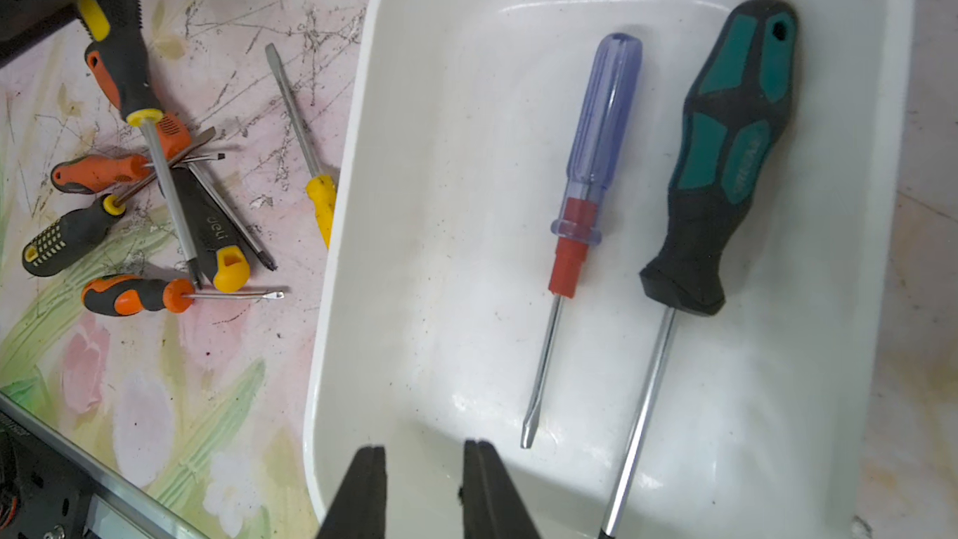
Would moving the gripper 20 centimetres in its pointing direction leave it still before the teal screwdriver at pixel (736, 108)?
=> No.
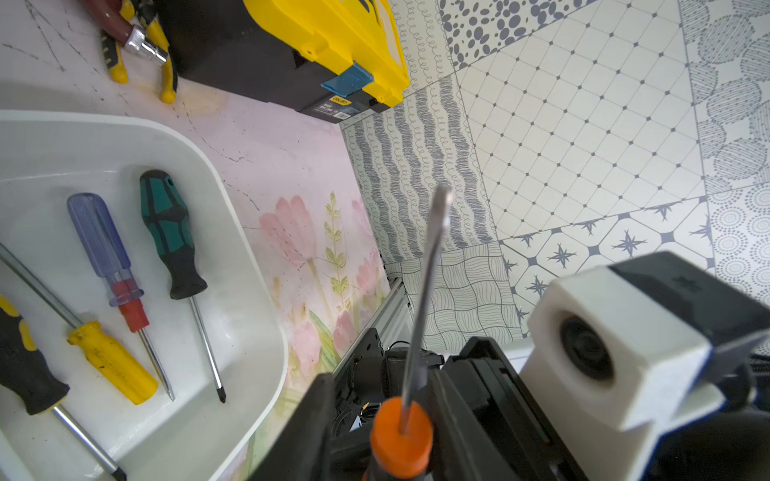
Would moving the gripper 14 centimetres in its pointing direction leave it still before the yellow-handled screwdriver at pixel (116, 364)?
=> No.
